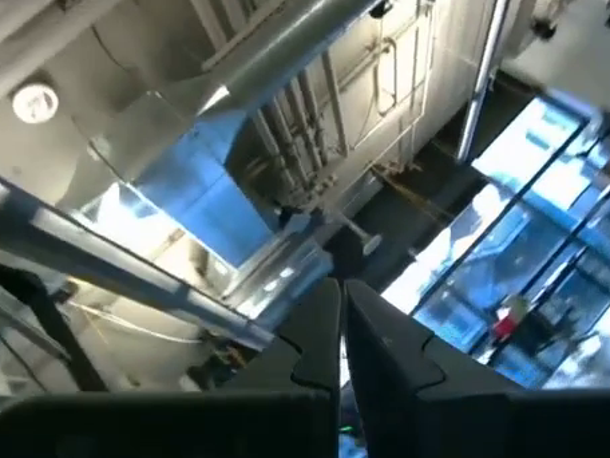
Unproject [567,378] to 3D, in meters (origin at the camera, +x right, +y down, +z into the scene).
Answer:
(2.485, 1.409, 4.075)

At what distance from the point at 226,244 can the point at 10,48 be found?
5.226ft

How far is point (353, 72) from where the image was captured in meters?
3.477

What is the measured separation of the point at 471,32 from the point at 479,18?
0.158 meters

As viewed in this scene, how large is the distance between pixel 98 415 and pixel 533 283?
16.596 feet

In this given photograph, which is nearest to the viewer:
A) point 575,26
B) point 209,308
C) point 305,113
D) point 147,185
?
point 147,185

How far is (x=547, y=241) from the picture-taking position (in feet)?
14.969

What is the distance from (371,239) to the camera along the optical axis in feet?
15.162

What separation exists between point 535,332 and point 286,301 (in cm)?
248.0

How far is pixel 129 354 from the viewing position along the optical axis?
10.437 feet

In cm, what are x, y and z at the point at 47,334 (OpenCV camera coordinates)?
(-51.5, 21.0, 87.4)

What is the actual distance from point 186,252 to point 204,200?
84.6cm

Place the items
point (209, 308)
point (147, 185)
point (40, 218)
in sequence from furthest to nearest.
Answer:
point (209, 308)
point (147, 185)
point (40, 218)

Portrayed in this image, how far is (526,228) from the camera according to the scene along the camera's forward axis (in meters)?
4.655

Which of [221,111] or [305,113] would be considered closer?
[221,111]

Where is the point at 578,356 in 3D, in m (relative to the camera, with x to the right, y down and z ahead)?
(2.615, 1.220, 4.116)

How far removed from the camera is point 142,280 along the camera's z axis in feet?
6.519

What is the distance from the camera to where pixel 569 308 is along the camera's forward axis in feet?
14.118

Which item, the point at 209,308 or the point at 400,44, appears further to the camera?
the point at 400,44

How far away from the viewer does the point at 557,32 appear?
4480 mm

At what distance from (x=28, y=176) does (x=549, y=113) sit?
5.107 meters

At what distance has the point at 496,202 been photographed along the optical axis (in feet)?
15.743

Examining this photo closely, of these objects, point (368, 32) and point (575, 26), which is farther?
point (575, 26)
